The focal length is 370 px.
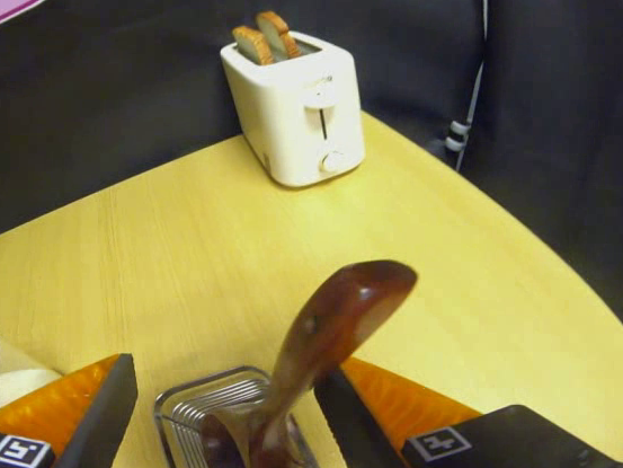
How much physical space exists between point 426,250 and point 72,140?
473 mm

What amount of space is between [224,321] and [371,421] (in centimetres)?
25.3

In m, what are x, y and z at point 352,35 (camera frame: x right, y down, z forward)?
(0.086, -0.347, 0.497)

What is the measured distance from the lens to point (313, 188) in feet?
1.502

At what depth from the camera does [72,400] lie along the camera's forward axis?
0.298 ft

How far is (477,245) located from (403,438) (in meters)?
0.323

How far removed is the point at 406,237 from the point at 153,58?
1.294 feet

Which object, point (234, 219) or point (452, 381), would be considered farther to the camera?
point (234, 219)

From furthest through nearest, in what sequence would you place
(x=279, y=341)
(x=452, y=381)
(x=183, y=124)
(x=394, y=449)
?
(x=183, y=124) > (x=279, y=341) > (x=452, y=381) > (x=394, y=449)

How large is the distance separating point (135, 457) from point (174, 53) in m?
0.518

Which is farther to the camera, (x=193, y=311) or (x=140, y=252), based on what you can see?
(x=140, y=252)

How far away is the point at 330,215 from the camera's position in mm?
420

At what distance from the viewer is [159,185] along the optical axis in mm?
491

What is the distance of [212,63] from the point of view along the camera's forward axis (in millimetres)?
441

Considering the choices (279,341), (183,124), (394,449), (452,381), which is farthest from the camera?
(183,124)

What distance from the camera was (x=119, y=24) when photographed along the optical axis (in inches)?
12.35

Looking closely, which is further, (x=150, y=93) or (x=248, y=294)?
(x=150, y=93)

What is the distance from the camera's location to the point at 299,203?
440mm

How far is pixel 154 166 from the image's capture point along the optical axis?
1.722 feet

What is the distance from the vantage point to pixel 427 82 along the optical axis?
601 mm

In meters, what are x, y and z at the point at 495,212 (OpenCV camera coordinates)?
(0.224, -0.024, 0.397)

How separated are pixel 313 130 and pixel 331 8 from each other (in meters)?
0.256

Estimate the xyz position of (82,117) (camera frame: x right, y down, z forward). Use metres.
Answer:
(-0.294, -0.175, 0.384)
